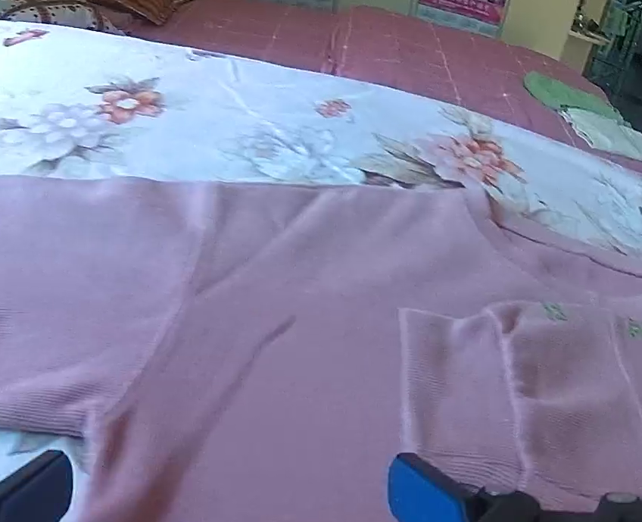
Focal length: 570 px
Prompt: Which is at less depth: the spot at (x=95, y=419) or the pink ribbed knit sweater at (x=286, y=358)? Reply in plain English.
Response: The spot at (x=95, y=419), it seems.

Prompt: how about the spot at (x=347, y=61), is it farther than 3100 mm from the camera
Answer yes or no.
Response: no

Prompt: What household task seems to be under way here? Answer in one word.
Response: Folding

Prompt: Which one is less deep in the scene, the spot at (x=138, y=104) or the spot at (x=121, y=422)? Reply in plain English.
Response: The spot at (x=121, y=422) is nearer.

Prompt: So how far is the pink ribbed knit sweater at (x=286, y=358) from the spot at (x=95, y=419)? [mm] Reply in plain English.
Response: Roughly 90 mm in a straight line.

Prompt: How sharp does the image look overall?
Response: Slightly soft and grainy

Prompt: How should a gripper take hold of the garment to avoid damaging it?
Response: Gently, without snagging the knit

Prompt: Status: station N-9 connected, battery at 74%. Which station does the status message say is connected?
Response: The connected station is N-9.

